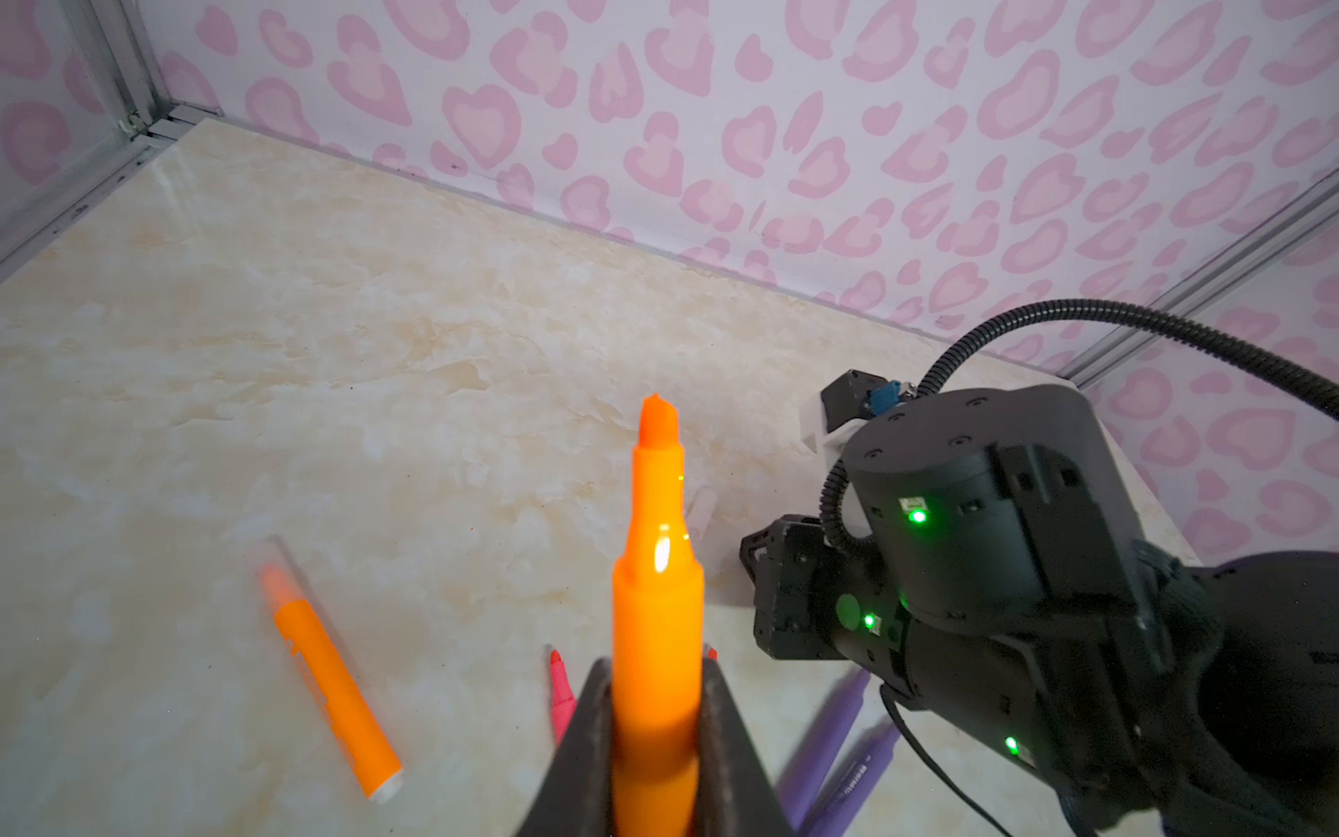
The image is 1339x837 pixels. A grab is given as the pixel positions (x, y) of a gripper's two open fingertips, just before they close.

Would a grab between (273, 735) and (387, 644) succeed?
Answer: Yes

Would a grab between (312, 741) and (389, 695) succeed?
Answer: Yes

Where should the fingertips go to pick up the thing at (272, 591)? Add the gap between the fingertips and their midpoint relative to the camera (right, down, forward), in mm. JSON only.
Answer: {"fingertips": [[282, 707], [367, 647]], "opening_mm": 38, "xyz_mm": [-158, 117, 228]}

